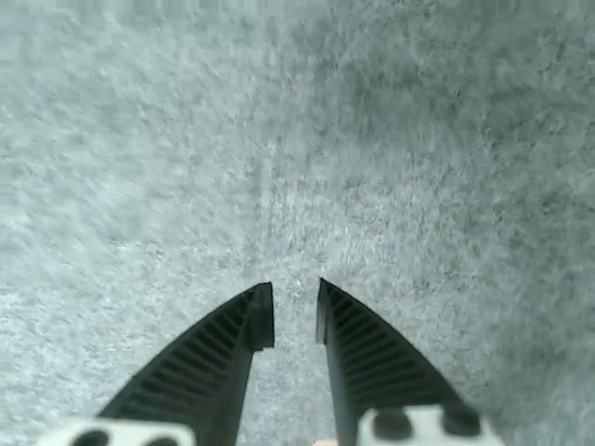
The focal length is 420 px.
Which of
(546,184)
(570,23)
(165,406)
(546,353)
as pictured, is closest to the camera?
(165,406)

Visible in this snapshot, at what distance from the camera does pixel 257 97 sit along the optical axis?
6.95 inches

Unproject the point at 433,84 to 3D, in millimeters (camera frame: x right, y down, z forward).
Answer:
(58, -59, 176)

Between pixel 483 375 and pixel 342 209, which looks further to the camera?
pixel 483 375

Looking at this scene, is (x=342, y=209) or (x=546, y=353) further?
(x=546, y=353)

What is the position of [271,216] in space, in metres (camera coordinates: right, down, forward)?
(-0.011, -0.004, 0.194)

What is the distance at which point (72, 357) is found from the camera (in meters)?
0.221

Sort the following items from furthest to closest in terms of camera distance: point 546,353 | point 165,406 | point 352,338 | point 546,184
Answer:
1. point 546,353
2. point 546,184
3. point 352,338
4. point 165,406

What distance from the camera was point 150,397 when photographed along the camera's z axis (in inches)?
3.31

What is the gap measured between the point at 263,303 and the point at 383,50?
115 mm

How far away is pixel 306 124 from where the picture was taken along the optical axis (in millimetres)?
180

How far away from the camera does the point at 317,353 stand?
0.725 ft

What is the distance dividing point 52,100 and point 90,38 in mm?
31

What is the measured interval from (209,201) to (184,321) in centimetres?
6.6

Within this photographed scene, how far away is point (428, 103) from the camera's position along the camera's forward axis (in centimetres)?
17.8

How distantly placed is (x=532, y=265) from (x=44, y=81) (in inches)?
9.25

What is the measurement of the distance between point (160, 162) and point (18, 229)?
3.01 inches

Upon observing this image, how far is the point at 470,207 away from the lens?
7.66 inches

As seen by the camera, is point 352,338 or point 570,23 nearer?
point 352,338

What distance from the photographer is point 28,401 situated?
0.755 ft

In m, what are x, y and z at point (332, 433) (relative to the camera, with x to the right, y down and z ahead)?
(0.021, 0.119, 0.238)

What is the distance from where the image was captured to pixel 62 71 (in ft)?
0.566

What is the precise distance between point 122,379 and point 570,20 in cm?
26.9
